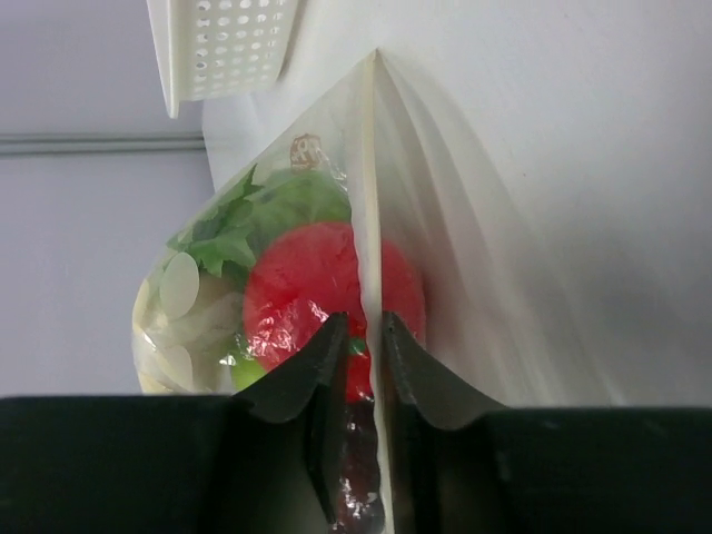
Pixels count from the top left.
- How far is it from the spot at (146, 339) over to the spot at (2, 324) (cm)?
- 65.0 centimetres
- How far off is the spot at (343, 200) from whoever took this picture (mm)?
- 185 millimetres
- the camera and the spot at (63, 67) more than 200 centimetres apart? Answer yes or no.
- No
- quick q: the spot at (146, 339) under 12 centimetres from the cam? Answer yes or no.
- No
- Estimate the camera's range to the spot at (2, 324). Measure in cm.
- 64.4 centimetres
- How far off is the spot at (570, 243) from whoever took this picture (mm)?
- 126 millimetres
